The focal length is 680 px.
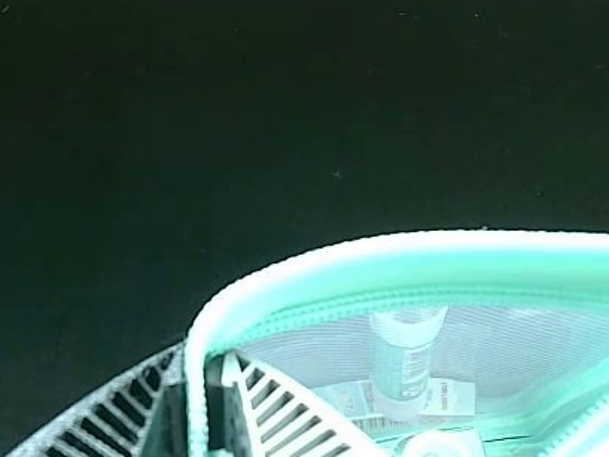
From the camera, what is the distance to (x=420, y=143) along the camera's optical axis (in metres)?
0.330

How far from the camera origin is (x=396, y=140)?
12.96 inches

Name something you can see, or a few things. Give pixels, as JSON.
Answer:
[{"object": "pouch", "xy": [454, 256]}]

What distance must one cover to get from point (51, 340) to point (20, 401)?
0.029 metres

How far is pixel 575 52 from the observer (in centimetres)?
34.4

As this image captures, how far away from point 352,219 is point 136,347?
116mm

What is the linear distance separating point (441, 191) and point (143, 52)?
15.8cm

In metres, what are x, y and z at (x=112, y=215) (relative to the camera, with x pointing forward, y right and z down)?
(0.311, -0.090, -0.006)

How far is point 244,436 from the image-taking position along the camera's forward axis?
0.106 meters

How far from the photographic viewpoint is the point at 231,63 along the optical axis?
1.087 feet

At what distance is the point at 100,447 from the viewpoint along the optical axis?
9.9 centimetres

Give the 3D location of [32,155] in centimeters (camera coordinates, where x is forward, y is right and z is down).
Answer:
(31.4, -12.9, -3.5)

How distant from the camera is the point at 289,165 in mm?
323

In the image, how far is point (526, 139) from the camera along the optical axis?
33.4cm

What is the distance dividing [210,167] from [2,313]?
0.381ft
